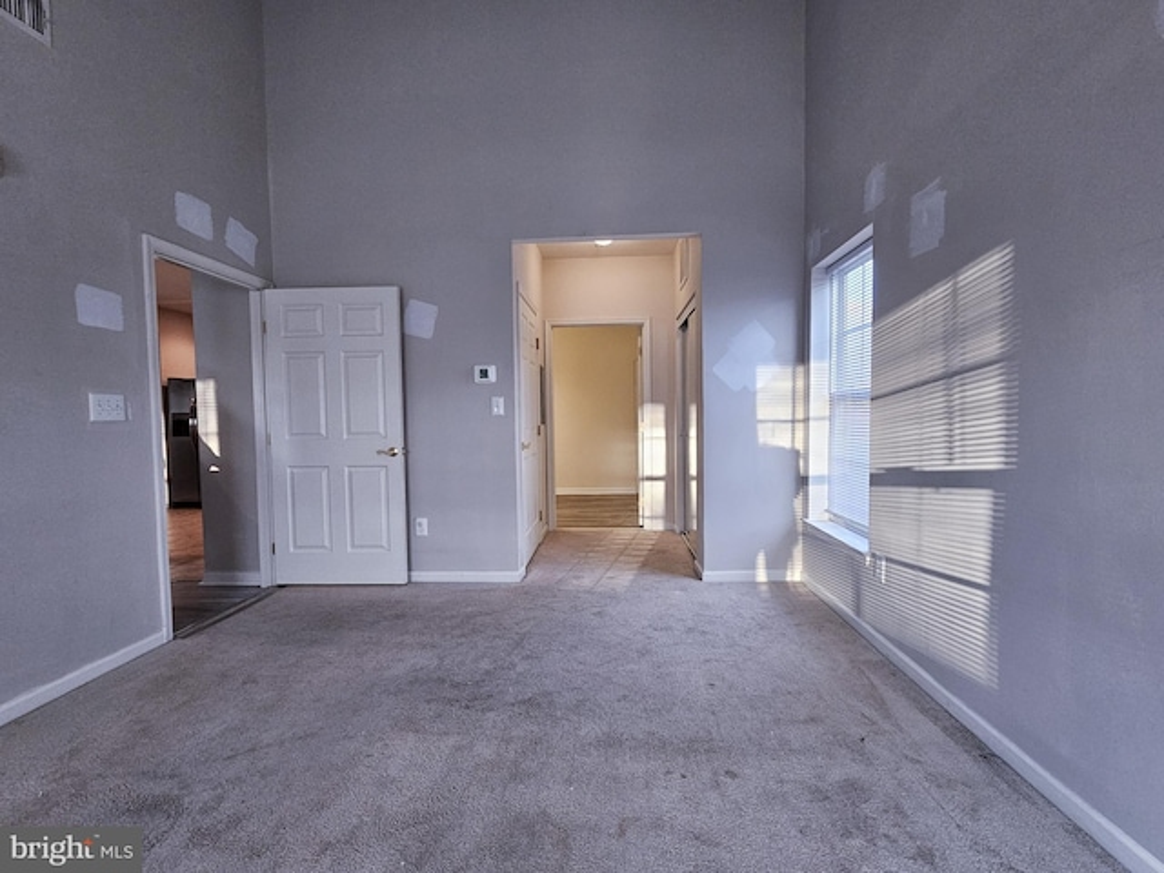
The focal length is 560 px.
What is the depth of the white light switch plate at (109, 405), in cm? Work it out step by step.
Endpoints: (88, 407), (126, 407)
True size ≈ 17.3 cm
Size in the image = 126 - 88 = 38 px
Distance = focal length × true size / size in the image = 560 × 17.3 / 38 = 254.9 cm
